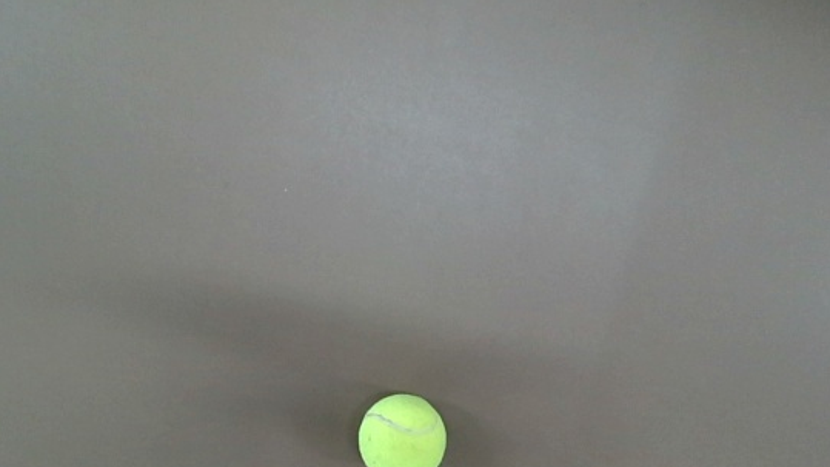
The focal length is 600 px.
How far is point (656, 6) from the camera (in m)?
0.45
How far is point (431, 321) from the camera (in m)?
0.49
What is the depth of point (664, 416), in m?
0.50
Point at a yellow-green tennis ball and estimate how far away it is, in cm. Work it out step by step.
Position in the image: (401, 433)
Edges: (359, 439), (445, 439)
Span in pixels = 445 − 359 = 86 px
True span ≈ 6.9 cm
Distance = focal length × true span / span in pixels = 600 × 6.9 / 86 = 48.1 cm
